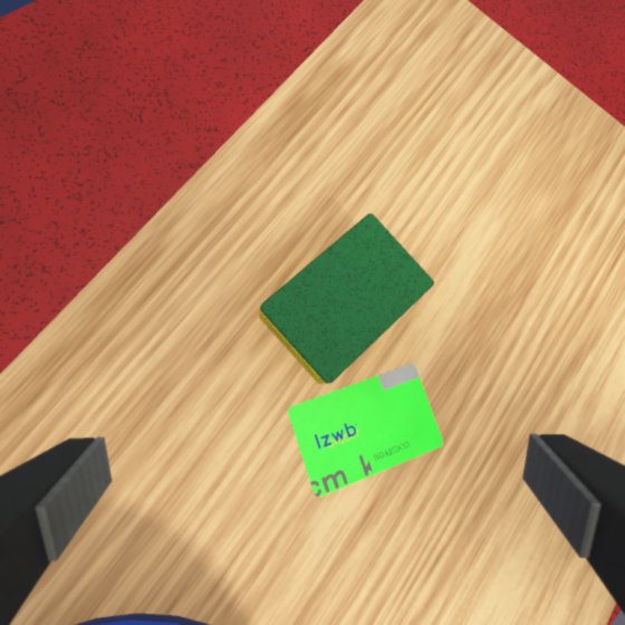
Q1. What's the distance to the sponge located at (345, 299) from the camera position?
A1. roughly 9.1 inches

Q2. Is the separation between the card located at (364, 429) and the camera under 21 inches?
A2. yes

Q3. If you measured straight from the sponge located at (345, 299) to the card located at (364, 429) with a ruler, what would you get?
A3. roughly 3.2 inches

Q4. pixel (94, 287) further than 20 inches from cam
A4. no

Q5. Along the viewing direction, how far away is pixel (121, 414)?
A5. roughly 9.0 inches

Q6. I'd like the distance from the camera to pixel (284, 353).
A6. roughly 9.8 inches

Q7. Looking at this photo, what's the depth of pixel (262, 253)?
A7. roughly 10.2 inches

